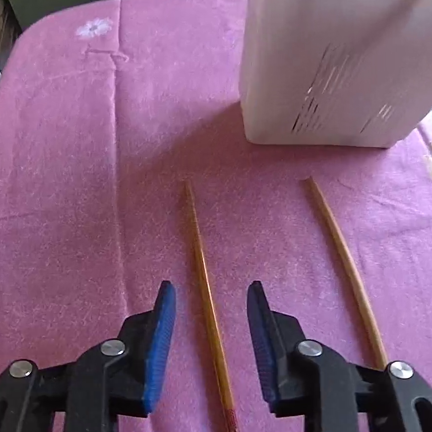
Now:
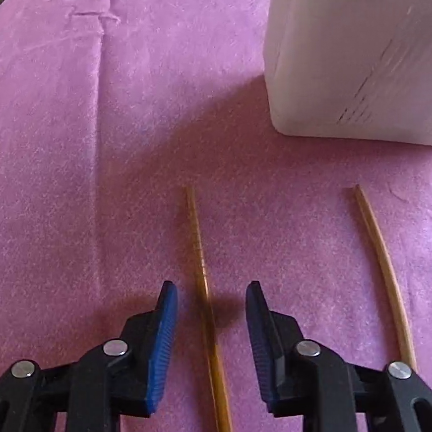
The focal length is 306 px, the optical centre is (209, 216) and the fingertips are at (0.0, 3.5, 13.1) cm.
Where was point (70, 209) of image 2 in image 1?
[97, 198]
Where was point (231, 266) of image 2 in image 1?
[218, 234]
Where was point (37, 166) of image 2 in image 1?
[69, 168]
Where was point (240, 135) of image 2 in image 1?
[222, 144]
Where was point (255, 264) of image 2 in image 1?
[236, 232]
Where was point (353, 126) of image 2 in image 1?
[305, 135]
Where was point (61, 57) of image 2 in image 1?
[82, 86]
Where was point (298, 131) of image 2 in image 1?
[265, 141]
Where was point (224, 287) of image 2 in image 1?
[214, 249]
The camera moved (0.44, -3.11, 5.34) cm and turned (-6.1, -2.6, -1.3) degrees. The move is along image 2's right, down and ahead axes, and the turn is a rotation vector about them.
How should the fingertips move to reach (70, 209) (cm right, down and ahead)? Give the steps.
Match in image 1: (97, 198)
Lens distortion: large, but it mostly cancels out here
Without the rotation = (97, 198) rotated by (6.1, 2.6, 1.3) degrees = (112, 163)
Parallax in y = 163 - 209 = -46 px
Pixels from centre = 163 - 216 = -53 px
Depth = (focal length · move down - pixels from centre · move ahead) / parallax = (306 · (-3.11) - (-53) · 5.34) / (-46) = (-951.66 - (-283.02)) / (-46) = -668.64 / (-46) = 14.5 cm
Right of the camera ≈ -7.1 cm
Down from the camera ≈ -0.4 cm
Offset = (right, down, depth) - fingertips = (-7.1, -0.4, 14.5) - (0.0, 3.5, 13.1) = (-7.1, -3.9, 1.4) cm
Between the fingers? no
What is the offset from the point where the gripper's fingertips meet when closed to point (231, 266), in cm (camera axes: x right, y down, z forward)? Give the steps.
Match in image 1: (218, 234)
Lens distortion: small
Without the rotation = (218, 234) rotated by (6.1, 2.6, 1.3) degrees = (232, 202)
Parallax in y = 202 - 266 = -64 px
Pixels from centre = 202 - 216 = -14 px
Depth = (focal length · move down - pixels from centre · move ahead) / parallax = (306 · (-3.11) - (-14) · 5.34) / (-64) = (-951.66 - (-74.76)) / (-64) = -876.9 / (-64) = 13.7 cm
Right of the camera = (x - centre x) · depth / focal length = (231 - 209) · 13.7 / 306 = 1.0 cm
Down from the camera = (y - centre y) · depth / focal length = (266 - 216) · 13.7 / 306 = 2.2 cm
Offset = (right, down, depth) - fingertips = (1.0, 2.2, 13.7) - (0.0, 3.5, 13.1) = (1.0, -1.3, 0.6) cm
Between the fingers? maybe
